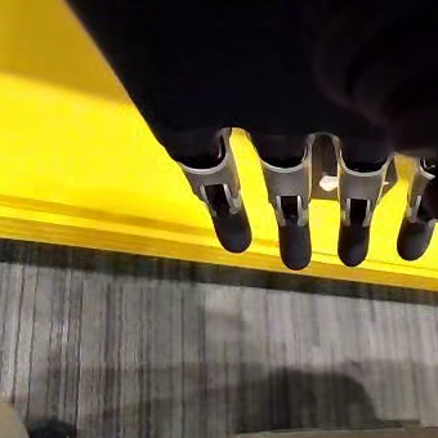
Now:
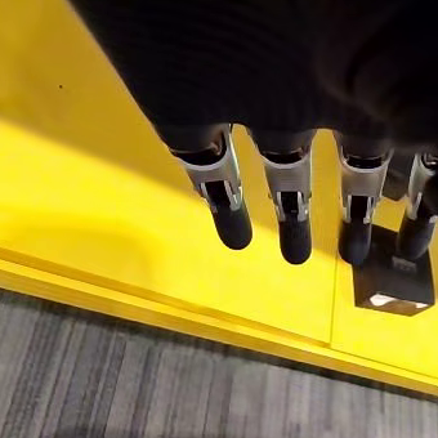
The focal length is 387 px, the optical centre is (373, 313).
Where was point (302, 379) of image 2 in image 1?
[280, 297]
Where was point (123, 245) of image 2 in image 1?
[11, 160]
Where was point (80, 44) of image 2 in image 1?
out of view
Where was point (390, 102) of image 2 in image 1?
on the gripper
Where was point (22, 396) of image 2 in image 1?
out of view
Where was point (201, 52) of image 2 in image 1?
on the gripper
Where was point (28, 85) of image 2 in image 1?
out of view
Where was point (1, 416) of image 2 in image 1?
out of view
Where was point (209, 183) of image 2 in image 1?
on the gripper
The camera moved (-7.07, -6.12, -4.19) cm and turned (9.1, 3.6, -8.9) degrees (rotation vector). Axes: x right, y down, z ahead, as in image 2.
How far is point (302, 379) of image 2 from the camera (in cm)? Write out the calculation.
Same point in image 1: (280, 297)
Lens distortion: small
With the camera's turn undone = (280, 297) rotated by (-9.1, -3.6, 8.9) degrees = (252, 342)
Disparity in x = 252 - 302 = -50 px
Pixels from centre = 252 - 373 = -121 px
Depth = (focal length * move right - pixels from centre * move ahead) / disparity = (387 * (-7.07) - (-121) * (-4.19)) / (-50) = (-2736.09 - 506.99) / (-50) = -3243.08 / (-50) = 64.9 cm
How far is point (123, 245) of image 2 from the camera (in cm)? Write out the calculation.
Same point in image 1: (11, 160)
Lens distortion: small
With the camera's turn undone = (11, 160) rotated by (-9.1, -3.6, 8.9) degrees = (11, 166)
Disparity in x = 11 - 123 = -112 px
Pixels from centre = 11 - 373 = -362 px
Depth = (focal length * move right - pixels from centre * move ahead) / disparity = (387 * (-7.07) - (-362) * (-4.19)) / (-112) = (-2736.09 - 1516.78) / (-112) = -4252.87 / (-112) = 38.0 cm
